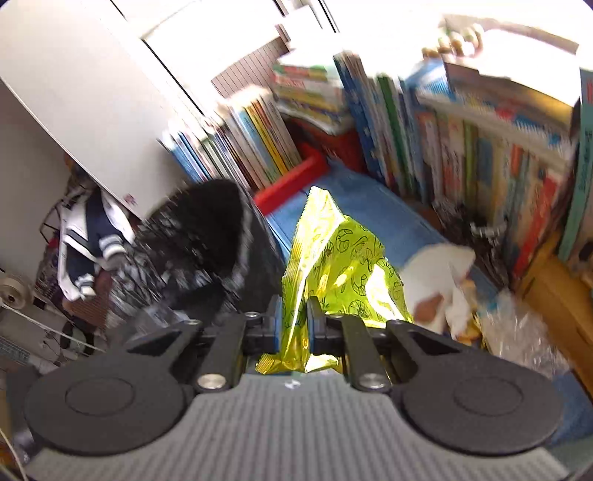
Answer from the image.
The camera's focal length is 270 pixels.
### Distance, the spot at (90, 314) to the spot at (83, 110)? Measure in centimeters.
70.6 cm

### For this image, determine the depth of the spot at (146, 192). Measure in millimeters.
731 mm

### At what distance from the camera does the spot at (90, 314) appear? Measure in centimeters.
78.5 cm

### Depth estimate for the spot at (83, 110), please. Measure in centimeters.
50.6 cm

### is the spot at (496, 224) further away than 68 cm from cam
no

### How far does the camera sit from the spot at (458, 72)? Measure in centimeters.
22.8 cm

